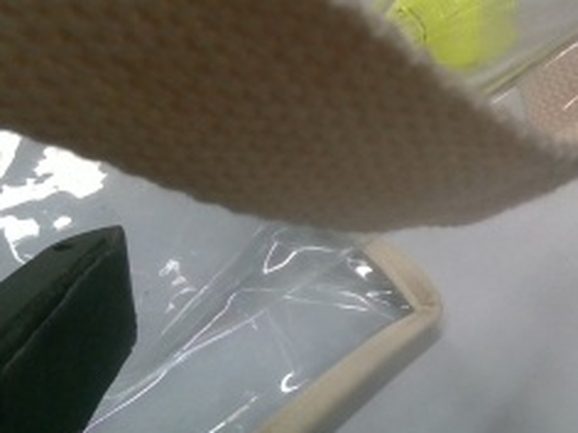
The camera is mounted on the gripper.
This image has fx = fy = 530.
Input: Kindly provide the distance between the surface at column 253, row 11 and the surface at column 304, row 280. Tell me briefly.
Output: That's roughly 150 millimeters.
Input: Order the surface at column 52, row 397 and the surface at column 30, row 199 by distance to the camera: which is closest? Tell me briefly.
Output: The surface at column 52, row 397.
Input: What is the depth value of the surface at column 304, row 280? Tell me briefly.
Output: The camera is 184 millimeters from the surface at column 304, row 280.
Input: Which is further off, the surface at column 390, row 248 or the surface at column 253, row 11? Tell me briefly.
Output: It would be the surface at column 390, row 248.
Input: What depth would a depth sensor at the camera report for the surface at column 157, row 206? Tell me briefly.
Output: That's 210 millimeters.
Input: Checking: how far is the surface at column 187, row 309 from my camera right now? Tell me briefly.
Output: 175 millimeters from the camera.
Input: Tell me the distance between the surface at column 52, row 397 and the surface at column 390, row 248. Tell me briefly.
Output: 157 millimeters
